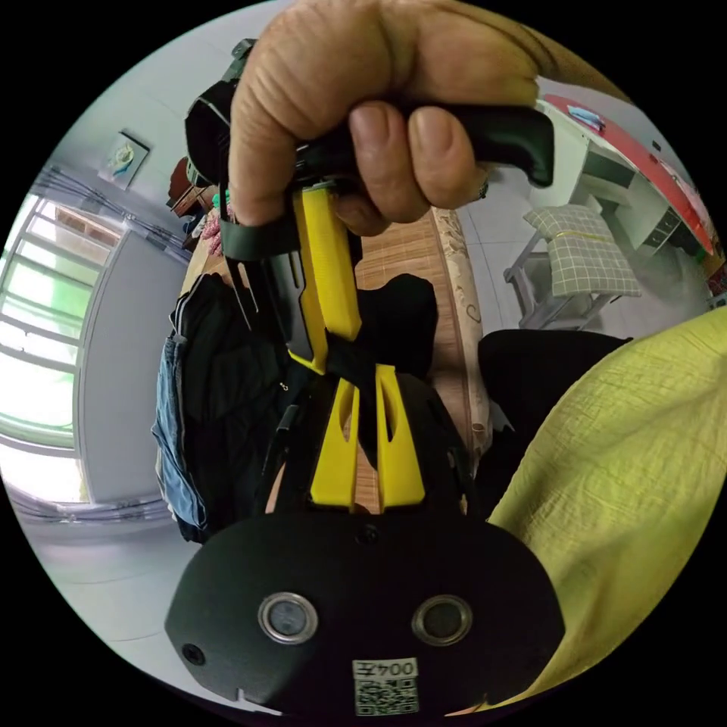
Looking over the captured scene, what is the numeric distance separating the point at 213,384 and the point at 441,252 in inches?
37.75

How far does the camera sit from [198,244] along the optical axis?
4.917 feet

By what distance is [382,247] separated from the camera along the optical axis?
75.4 centimetres

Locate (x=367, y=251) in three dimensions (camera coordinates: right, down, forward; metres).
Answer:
(0.005, -0.473, 0.773)

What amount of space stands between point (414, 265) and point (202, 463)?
111.6 cm

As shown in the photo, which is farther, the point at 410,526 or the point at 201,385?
the point at 201,385

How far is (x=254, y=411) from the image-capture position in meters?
0.718

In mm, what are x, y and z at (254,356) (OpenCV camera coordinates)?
(-423, -53, 747)

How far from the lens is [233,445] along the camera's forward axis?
692 millimetres

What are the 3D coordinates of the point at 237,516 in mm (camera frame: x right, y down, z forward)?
(-526, 596, 656)

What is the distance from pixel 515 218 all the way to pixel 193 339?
2145mm

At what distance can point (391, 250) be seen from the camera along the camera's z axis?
2.422 ft

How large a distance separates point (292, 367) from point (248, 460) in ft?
1.310

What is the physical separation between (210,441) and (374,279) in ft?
2.895

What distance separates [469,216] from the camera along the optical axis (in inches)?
49.24

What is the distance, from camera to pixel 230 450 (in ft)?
2.269

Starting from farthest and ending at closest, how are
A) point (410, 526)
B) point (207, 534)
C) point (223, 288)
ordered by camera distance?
point (223, 288), point (207, 534), point (410, 526)

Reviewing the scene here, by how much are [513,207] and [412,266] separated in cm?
145.0

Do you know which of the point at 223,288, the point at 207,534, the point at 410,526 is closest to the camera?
the point at 410,526

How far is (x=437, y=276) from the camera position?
661 millimetres

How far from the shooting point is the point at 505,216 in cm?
115.7

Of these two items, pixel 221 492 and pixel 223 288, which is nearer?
pixel 221 492
